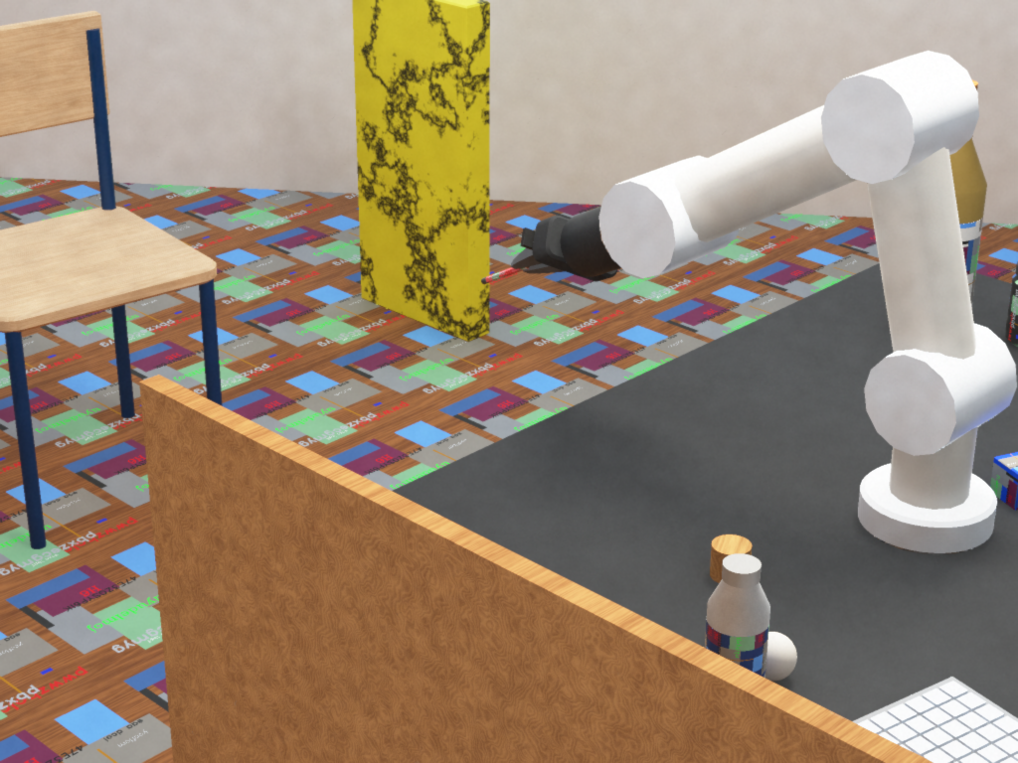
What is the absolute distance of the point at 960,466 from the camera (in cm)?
168.0

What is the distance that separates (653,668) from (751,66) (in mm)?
3785

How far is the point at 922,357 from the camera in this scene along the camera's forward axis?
1627 millimetres

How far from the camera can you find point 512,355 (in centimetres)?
412.1

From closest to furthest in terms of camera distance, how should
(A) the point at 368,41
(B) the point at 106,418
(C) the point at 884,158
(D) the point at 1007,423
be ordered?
(C) the point at 884,158, (D) the point at 1007,423, (B) the point at 106,418, (A) the point at 368,41

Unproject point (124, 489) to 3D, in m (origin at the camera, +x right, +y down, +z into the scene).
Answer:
(-0.743, 0.209, 3.548)

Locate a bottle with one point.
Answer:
(740, 615)

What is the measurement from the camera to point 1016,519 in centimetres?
174.8

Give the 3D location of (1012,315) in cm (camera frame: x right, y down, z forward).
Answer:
(57.5, -7.6, 209.7)

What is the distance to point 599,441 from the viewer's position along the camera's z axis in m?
1.888

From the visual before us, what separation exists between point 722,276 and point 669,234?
284.4 cm

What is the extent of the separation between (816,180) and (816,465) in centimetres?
32.7

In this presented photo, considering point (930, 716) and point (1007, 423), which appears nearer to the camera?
point (930, 716)

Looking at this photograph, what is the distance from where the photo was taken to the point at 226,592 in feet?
5.059

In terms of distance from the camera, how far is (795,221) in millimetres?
4908

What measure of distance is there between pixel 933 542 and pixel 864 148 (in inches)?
14.51

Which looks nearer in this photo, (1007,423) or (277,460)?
(277,460)

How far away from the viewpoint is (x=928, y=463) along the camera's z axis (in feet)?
5.496
